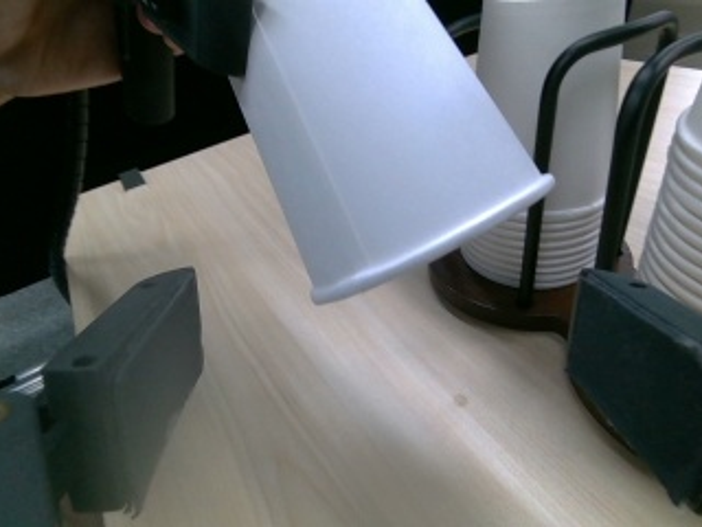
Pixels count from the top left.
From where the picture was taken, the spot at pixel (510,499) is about 17.3 cm away.
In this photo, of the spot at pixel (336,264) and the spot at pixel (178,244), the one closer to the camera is the spot at pixel (336,264).
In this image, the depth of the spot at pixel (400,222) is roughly 10.3 cm.
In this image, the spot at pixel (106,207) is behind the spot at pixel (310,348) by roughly 17.7 cm.
